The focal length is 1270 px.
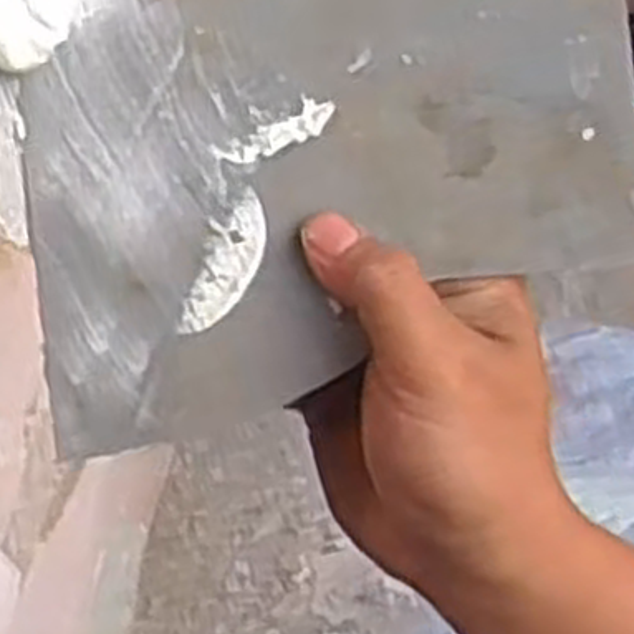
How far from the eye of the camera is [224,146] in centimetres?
38.4

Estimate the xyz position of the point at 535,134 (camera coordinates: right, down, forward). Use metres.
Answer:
(0.066, -0.055, 0.386)

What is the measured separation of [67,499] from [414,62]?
29.01 inches

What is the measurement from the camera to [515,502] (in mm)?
379

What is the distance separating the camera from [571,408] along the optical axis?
1.488 metres

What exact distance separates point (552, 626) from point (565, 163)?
0.136 meters

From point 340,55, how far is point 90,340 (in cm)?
11.6

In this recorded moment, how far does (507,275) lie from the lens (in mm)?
389

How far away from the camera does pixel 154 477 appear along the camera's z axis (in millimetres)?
1446

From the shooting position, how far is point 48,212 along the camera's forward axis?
1.263 feet

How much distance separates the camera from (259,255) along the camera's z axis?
1.268ft

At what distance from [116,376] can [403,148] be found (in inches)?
4.40

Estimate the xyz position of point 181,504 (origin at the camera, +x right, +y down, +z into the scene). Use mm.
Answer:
(-154, 208, 1460)

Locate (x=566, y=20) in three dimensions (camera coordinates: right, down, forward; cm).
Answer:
(7.5, -8.9, 38.2)

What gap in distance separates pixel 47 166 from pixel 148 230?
0.037 m

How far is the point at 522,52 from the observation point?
1.261 ft

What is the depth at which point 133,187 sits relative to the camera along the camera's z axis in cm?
38.5

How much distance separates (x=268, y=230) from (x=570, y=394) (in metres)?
1.148
